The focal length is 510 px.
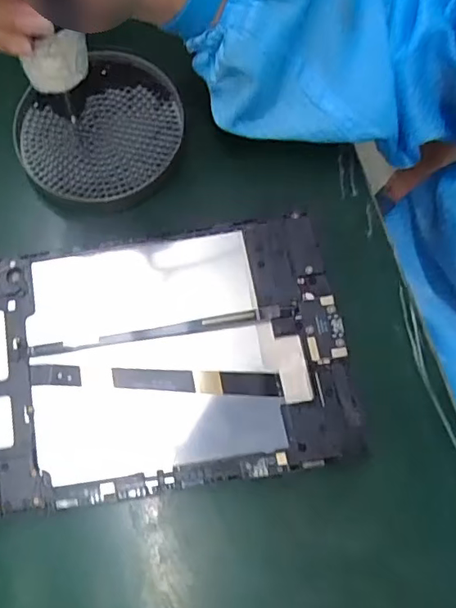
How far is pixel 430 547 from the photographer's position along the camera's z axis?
0.962 feet

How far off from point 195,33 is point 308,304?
0.542ft

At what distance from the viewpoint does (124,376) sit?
0.934 feet

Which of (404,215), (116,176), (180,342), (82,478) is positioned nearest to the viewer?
(82,478)

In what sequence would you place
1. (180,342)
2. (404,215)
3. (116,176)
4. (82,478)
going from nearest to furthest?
(82,478) < (180,342) < (116,176) < (404,215)

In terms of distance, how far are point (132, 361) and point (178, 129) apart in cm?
16.9

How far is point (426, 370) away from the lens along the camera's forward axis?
12.98 inches

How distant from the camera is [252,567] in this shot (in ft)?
0.95

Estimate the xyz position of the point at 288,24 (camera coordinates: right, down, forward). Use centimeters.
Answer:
(3.0, -15.0, 28.8)

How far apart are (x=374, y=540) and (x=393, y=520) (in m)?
0.02

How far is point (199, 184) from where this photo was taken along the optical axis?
1.262 feet

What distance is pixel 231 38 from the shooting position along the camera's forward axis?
11.24 inches

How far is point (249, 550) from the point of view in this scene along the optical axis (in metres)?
0.29

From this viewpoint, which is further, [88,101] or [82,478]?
[88,101]

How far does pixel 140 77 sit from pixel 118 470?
263 mm

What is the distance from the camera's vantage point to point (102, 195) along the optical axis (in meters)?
0.34

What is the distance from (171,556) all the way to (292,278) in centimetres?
17.7

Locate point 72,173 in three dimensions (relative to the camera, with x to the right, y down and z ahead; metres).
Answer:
(-0.108, -0.089, 0.340)

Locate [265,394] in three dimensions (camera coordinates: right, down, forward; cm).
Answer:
(1.9, 5.1, 29.2)

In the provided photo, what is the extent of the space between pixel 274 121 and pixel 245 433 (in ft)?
0.63

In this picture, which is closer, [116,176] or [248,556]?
[248,556]

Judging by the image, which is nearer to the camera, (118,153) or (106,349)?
(106,349)

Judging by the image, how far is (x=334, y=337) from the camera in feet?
0.99
